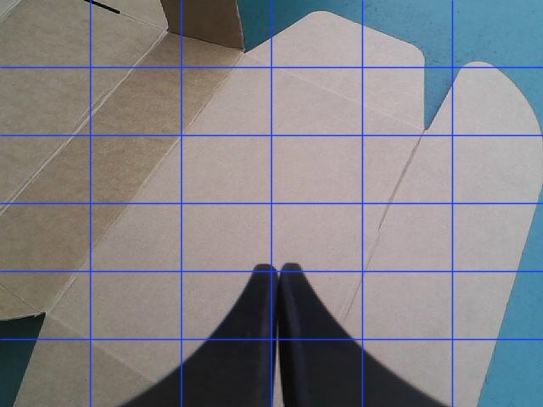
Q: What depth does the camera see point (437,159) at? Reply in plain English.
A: It's about 36.0 cm away.
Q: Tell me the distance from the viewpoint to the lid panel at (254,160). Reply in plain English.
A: Depth: 36.3 cm.
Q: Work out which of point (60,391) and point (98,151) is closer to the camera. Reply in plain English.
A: The closer one is point (60,391).
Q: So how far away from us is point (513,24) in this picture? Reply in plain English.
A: Approximately 43.1 cm.
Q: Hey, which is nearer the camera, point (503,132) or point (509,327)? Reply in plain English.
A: Point (509,327), by the look of it.
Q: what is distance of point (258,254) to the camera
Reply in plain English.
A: Somewhere near 32.3 cm.
